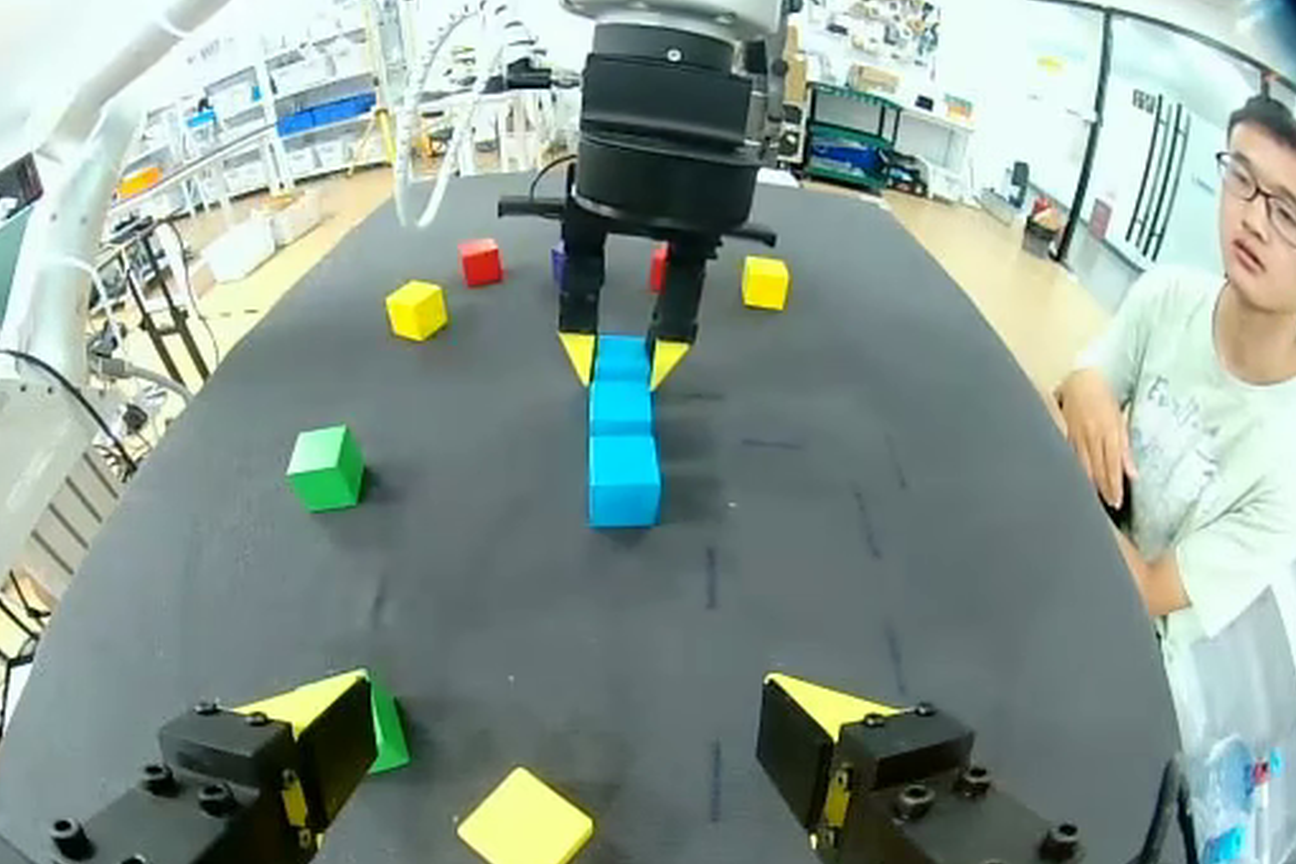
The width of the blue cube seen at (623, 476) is 2.9 centimeters.
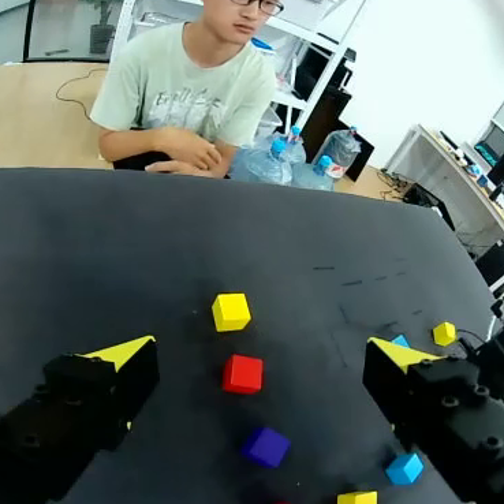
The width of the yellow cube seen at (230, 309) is 3.5 centimeters.
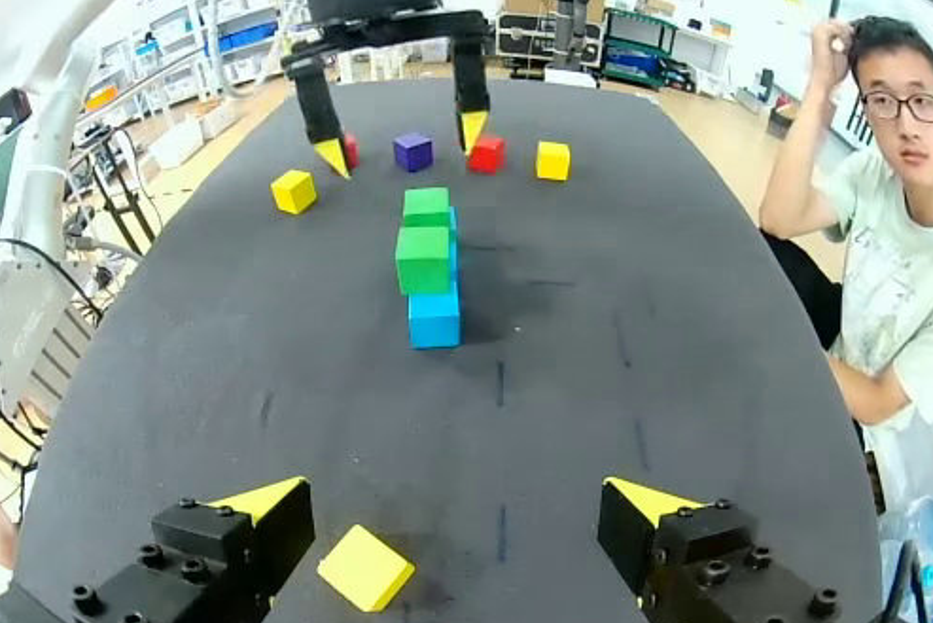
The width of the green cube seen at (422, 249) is 3.0 centimeters.
